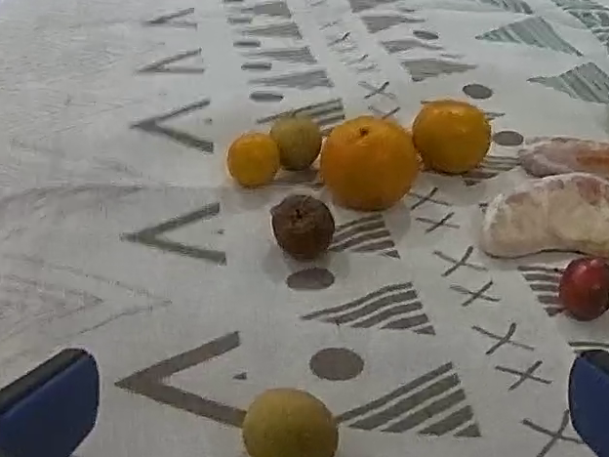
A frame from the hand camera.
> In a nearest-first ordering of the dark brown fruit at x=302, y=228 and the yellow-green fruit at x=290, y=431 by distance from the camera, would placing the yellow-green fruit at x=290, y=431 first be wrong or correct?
correct
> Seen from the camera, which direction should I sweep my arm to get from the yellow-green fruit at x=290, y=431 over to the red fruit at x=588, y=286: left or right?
right
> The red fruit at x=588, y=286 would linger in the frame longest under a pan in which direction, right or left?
right
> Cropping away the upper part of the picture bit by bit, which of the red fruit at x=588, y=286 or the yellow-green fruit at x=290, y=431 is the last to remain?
the yellow-green fruit
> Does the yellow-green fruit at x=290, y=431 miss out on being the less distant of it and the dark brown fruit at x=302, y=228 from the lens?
no
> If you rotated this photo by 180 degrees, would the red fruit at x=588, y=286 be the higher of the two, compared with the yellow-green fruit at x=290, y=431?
no
